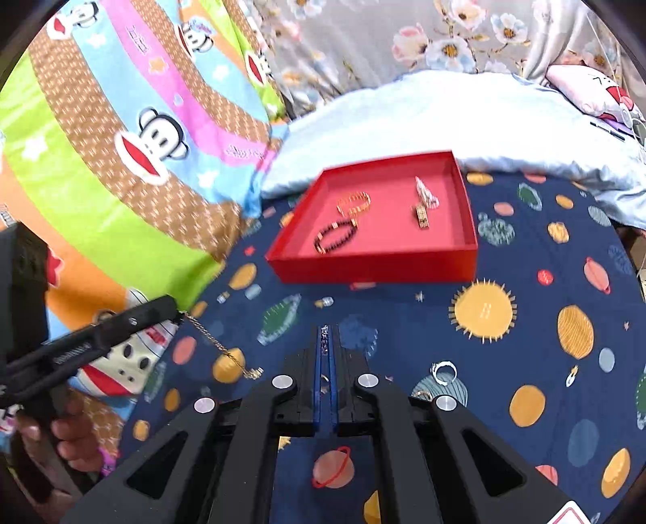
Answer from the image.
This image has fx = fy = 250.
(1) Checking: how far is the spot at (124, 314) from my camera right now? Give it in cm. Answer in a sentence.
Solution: The distance from the camera to the spot at (124, 314) is 12.7 centimeters.
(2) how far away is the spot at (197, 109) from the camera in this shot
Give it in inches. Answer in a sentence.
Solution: The depth of the spot at (197, 109) is 21.9 inches.
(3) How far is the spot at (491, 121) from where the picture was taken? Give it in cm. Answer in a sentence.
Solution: The distance between the lens and the spot at (491, 121) is 41.2 centimeters.
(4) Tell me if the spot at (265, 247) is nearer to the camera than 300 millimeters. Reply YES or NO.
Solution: NO.
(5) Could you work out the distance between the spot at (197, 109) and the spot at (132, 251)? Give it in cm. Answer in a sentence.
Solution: The Euclidean distance from the spot at (197, 109) to the spot at (132, 251) measures 49.2 centimeters.
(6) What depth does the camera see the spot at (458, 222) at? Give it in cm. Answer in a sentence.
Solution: The spot at (458, 222) has a depth from the camera of 29.3 centimeters.
